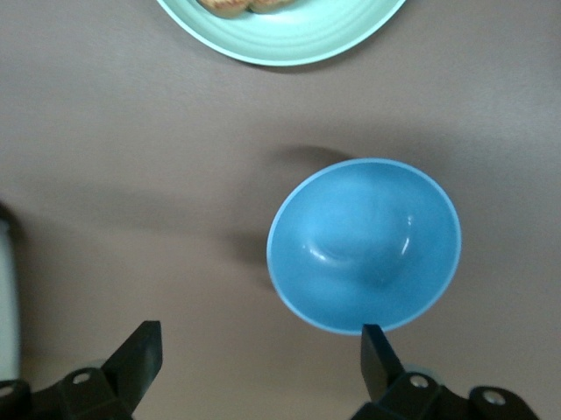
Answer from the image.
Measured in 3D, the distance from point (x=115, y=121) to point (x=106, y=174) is 4.5 centimeters.
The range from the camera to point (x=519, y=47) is 24.4 centimeters.
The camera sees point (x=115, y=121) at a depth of 26.6 centimeters.
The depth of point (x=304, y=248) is 28.6 centimeters.
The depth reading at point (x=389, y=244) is 28.6 centimeters.
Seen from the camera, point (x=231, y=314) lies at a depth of 31.9 centimeters.
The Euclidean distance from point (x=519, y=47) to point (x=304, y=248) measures 21.8 centimeters.
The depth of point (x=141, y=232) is 29.5 centimeters.
